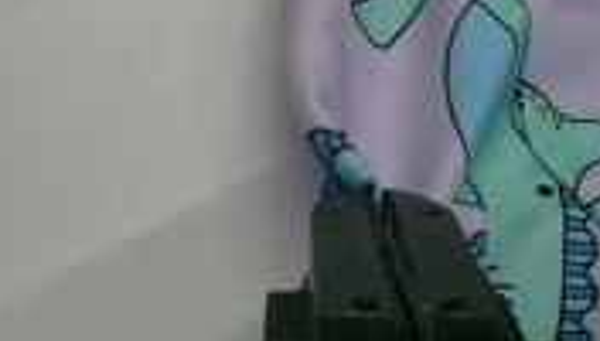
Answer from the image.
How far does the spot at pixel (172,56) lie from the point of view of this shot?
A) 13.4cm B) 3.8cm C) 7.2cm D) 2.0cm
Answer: A)
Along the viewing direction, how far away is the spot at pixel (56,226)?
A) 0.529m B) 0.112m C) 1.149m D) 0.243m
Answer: B)
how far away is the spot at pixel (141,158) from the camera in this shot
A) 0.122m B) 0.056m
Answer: A)
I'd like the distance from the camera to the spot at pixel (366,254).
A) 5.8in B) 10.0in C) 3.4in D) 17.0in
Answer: C)
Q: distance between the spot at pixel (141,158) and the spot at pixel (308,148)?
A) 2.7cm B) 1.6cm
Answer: A)
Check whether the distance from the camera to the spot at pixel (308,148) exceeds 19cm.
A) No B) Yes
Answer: A)
